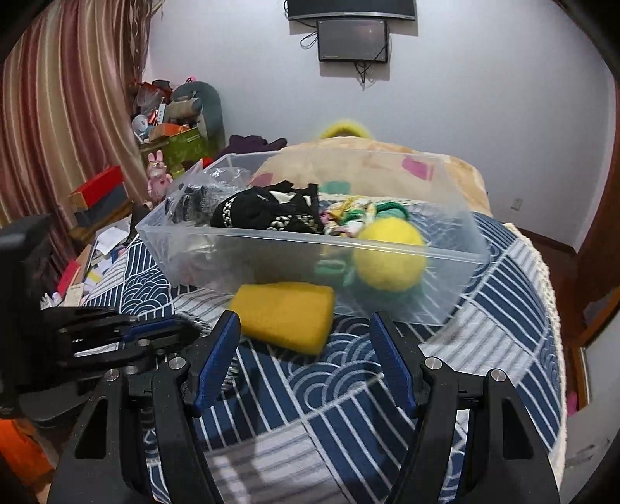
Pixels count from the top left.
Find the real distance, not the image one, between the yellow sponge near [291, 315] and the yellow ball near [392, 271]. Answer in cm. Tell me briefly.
They're about 6.4 centimetres apart.
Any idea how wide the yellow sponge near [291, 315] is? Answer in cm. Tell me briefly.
Maybe 4.1 centimetres.
